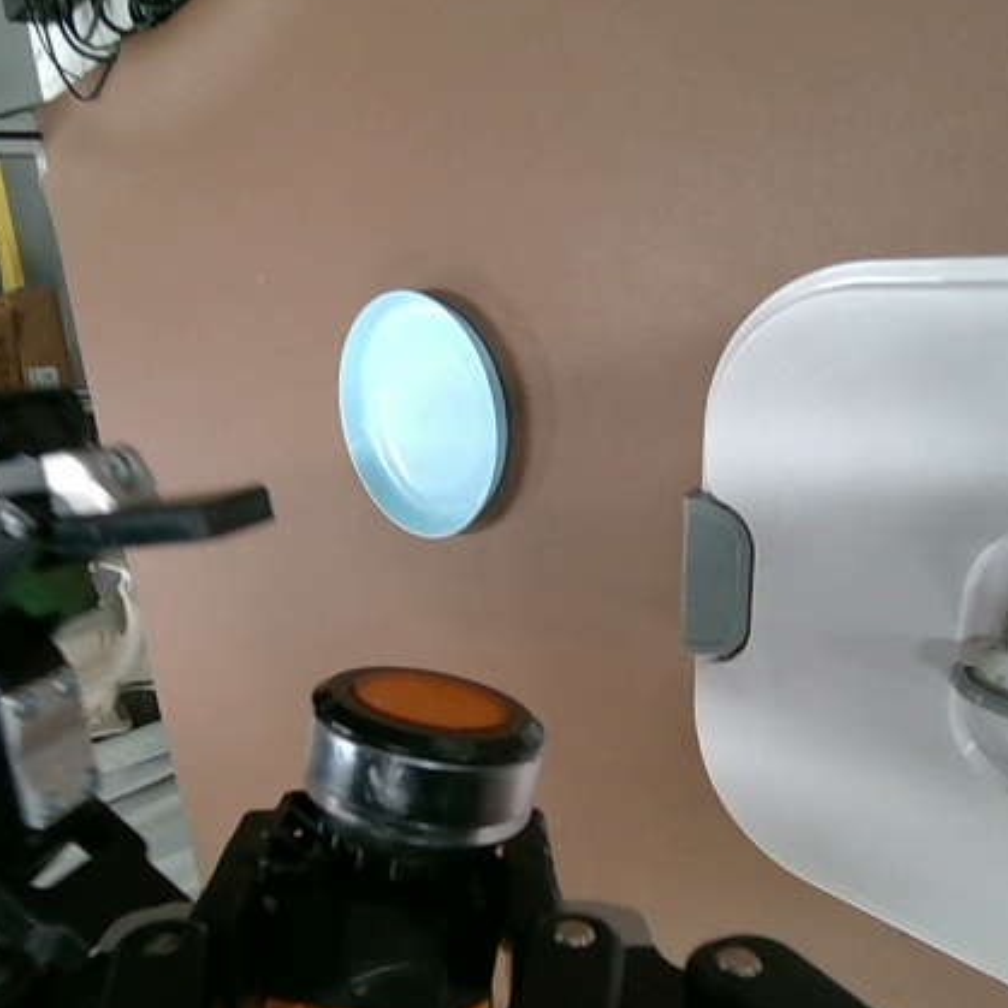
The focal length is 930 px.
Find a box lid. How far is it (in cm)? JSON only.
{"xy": [953, 600], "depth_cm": 29.5}
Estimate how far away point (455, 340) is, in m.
0.653
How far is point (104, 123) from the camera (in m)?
1.004
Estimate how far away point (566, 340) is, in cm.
59.1
